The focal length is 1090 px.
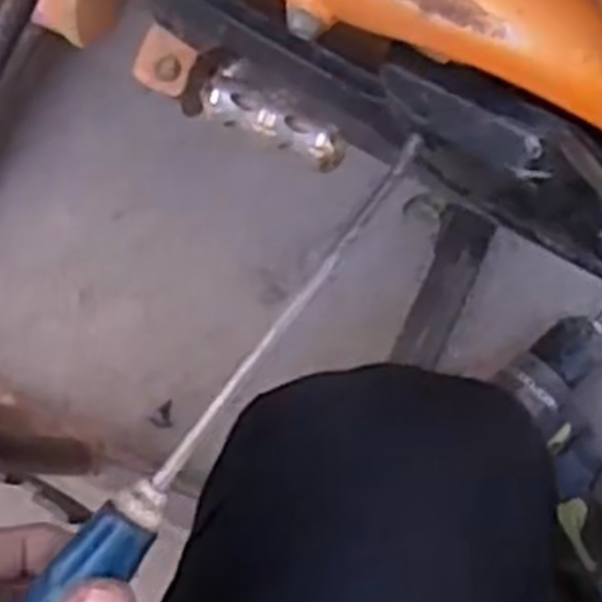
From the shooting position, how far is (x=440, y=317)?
73.5 centimetres

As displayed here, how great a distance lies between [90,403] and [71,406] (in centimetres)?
1.3

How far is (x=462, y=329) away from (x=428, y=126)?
384 millimetres

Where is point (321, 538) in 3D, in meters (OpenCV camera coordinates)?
(0.009, 0.098, 0.451)

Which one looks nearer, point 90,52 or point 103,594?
point 103,594

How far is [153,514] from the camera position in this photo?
0.384 meters

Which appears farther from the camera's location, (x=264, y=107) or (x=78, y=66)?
(x=78, y=66)

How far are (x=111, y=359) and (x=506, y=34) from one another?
1.645 ft

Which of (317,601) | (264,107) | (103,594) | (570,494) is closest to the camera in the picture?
(103,594)

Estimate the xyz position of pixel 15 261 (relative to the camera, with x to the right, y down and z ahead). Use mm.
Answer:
(-196, -27, 767)

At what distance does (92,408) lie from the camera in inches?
29.73

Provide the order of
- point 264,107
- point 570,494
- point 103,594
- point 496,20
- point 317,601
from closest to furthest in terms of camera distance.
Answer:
point 496,20, point 103,594, point 317,601, point 264,107, point 570,494

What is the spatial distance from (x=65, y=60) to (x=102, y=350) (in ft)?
0.657

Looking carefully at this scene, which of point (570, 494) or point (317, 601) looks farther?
point (570, 494)

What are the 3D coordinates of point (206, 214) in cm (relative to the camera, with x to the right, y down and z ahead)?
(-6.5, -6.0, 76.0)

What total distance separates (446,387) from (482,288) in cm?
28.1

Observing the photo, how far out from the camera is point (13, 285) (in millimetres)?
766

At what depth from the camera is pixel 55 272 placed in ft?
2.510

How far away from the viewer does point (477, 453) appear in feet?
1.546

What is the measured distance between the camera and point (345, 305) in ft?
2.454

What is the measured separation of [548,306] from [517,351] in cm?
3.8

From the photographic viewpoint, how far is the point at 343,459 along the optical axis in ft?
1.529

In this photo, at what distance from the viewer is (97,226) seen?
76.6cm
